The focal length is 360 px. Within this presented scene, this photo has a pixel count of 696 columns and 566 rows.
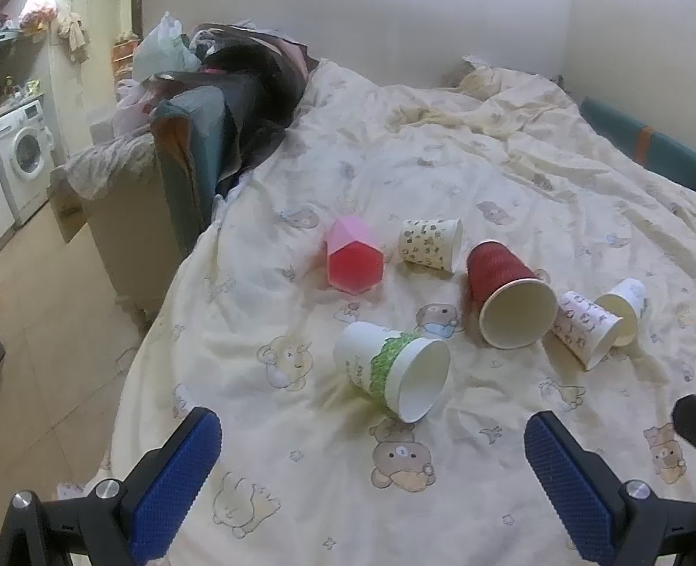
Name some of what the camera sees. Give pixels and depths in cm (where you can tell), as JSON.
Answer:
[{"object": "green band", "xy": [393, 370]}, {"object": "bed", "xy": [311, 518], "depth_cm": 20.9}, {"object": "pink-printed cup", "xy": [583, 329], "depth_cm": 31.5}]

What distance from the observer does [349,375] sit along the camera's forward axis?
29.8 centimetres

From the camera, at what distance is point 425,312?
38.5cm

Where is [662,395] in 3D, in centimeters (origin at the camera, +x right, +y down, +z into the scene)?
(35.9, 12.2, 27.9)

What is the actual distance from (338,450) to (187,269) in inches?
9.48

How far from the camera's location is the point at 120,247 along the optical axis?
0.80 m

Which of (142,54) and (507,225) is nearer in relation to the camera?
(507,225)

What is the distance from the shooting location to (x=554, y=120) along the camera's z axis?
3.391 ft

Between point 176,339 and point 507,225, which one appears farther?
point 507,225

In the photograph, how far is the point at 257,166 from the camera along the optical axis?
0.67 metres

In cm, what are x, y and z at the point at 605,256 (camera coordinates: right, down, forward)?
(41.1, -5.1, 47.2)

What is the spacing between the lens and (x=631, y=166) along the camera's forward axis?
0.76m

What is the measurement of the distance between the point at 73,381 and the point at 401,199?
107.2 centimetres

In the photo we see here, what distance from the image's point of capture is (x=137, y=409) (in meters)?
0.27

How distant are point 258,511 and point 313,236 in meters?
0.33

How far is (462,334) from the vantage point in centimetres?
36.3

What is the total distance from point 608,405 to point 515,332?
132 mm

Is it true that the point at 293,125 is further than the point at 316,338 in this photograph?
Yes
